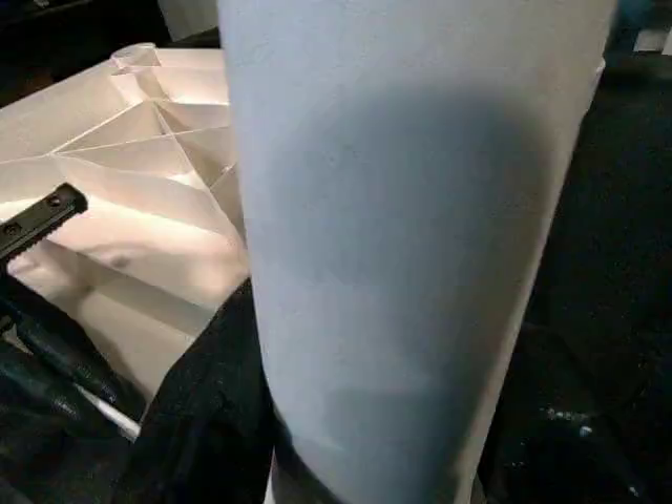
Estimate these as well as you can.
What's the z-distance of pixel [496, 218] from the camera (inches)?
It's roughly 2 in from the lens.
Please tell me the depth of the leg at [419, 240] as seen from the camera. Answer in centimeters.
Its depth is about 5 cm.
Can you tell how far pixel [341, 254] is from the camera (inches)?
2 in or so.
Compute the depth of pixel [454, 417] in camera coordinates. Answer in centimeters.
That's 6 cm.
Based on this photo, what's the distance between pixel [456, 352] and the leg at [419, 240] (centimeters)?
It comes to 2 cm.
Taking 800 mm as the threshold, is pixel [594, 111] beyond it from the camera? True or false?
false
